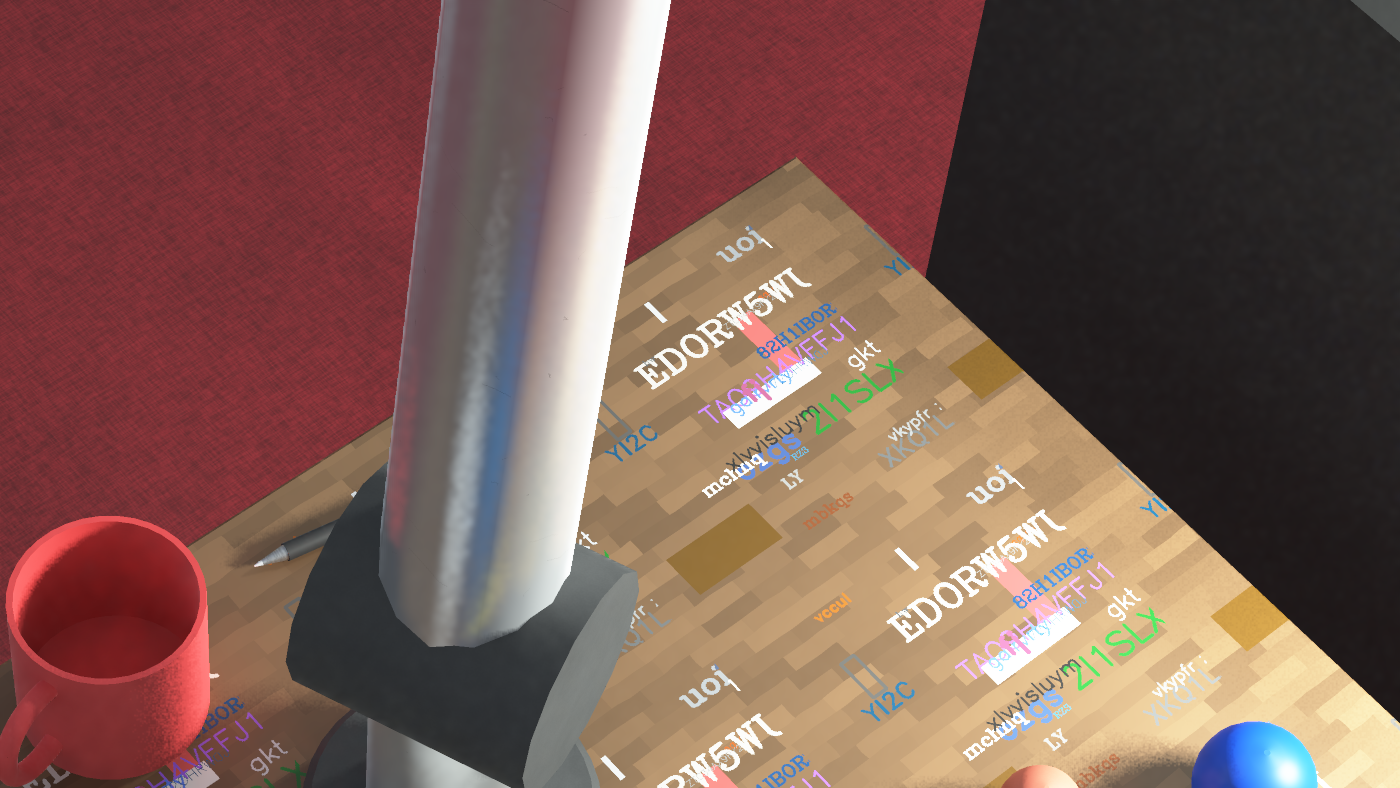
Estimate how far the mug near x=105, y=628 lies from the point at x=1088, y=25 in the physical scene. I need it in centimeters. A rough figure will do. 59 cm
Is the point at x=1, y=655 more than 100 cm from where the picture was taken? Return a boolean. true
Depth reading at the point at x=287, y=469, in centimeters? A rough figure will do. 265 cm
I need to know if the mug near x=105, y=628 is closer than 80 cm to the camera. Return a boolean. false
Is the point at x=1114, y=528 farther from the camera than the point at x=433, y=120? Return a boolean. true
